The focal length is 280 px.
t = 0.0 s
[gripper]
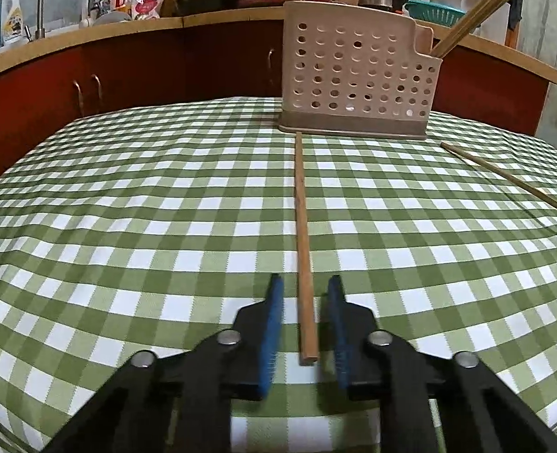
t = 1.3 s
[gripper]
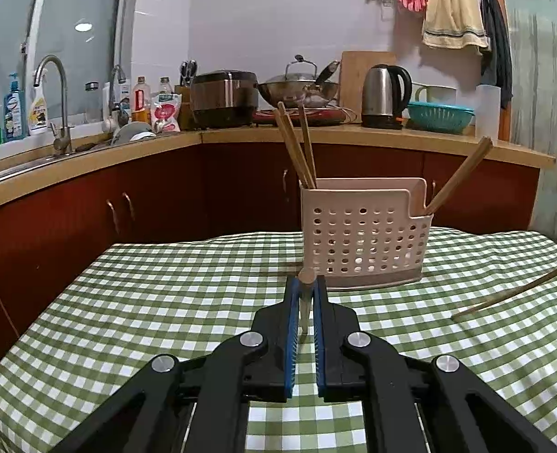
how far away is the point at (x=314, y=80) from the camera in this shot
86.7 cm
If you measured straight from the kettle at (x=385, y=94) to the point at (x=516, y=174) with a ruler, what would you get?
50.1 cm
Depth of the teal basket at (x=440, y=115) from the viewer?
83.8 cm
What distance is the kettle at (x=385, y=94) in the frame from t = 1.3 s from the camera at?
82.8 cm
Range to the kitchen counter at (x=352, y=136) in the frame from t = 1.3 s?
72.4 cm
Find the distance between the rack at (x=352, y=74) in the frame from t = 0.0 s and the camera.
25.7 cm
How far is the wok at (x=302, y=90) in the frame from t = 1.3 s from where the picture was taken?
91.0 cm
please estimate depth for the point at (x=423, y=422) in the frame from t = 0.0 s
4.5 cm
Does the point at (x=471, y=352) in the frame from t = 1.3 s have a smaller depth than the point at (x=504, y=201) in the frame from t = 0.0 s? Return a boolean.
False
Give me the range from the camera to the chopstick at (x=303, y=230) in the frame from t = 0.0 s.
16.3 cm
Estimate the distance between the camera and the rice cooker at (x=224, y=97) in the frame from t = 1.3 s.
99.8 cm
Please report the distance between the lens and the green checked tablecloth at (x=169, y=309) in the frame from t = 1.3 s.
35.7 cm
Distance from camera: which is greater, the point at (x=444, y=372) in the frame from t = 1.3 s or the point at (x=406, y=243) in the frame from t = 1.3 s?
The point at (x=406, y=243) in the frame from t = 1.3 s
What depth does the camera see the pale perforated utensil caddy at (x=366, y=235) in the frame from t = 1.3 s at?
35.4 cm
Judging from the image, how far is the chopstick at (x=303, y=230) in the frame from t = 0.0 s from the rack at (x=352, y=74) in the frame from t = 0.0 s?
19.5 cm
